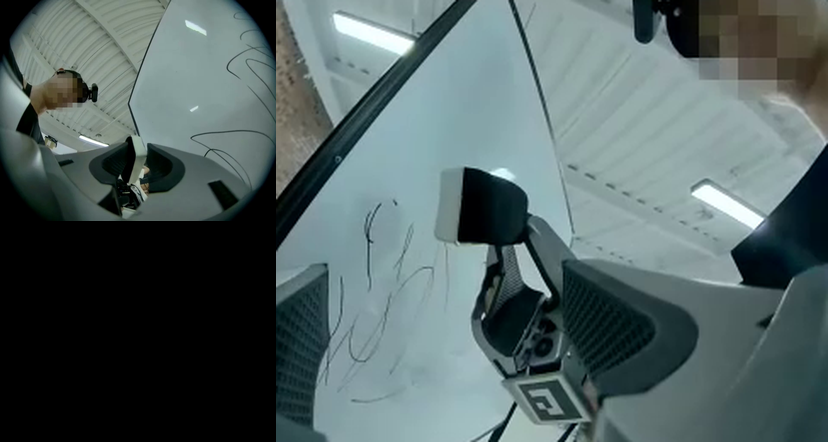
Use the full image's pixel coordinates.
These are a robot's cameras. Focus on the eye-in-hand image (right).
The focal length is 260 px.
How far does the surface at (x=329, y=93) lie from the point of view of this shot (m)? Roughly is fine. Approximately 2.1 m.
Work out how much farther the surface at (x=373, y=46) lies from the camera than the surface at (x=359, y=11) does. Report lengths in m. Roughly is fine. Approximately 0.4 m.
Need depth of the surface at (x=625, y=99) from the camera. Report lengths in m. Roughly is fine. Approximately 2.0 m.
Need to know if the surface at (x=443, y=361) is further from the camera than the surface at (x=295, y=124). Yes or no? No.
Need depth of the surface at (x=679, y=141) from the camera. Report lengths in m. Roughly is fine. Approximately 2.3 m.
